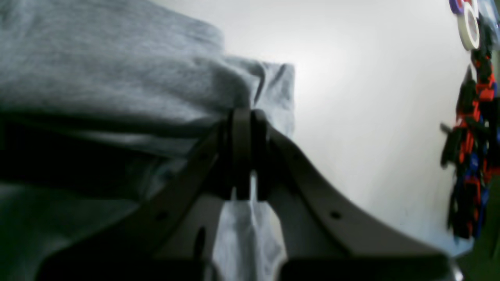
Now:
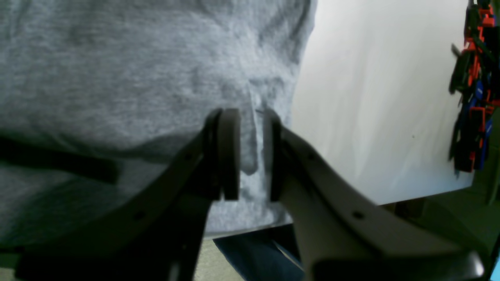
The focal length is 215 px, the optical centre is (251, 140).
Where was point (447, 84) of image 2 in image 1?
[438, 159]
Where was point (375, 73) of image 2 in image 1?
[362, 159]
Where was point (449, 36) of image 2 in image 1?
[439, 114]
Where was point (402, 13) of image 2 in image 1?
[386, 105]
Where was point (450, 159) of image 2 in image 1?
[448, 227]
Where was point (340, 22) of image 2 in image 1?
[326, 123]
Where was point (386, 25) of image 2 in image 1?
[370, 117]
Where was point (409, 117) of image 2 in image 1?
[400, 194]
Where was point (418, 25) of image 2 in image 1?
[403, 112]
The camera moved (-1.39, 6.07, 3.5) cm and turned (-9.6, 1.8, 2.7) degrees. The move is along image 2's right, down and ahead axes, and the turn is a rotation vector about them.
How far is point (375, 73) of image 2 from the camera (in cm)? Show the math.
Match in image 1: (362, 159)
Lens distortion: small
Without the rotation = (362, 159) rotated by (9.6, -1.8, -2.7) degrees = (354, 118)
Disparity in y = 118 - 73 = 45 px
Pixels from centre = 118 - 140 = -22 px
Depth = (focal length × move down - pixels from centre × move ahead) / disparity = (215 × 6.07 - (-22) × 3.5) / 45 = (1305.05 - (-77)) / 45 = 1382.05 / 45 = 30.7 cm
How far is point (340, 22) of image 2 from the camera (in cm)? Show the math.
Match in image 1: (326, 123)
Lens distortion: small
Without the rotation = (326, 123) rotated by (9.6, -1.8, -2.7) degrees = (319, 83)
Disparity in y = 83 - 22 = 61 px
Pixels from centre = 83 - 140 = -57 px
Depth = (focal length × move down - pixels from centre × move ahead) / disparity = (215 × 6.07 - (-57) × 3.5) / 61 = (1305.05 - (-199.5)) / 61 = 1504.55 / 61 = 24.7 cm
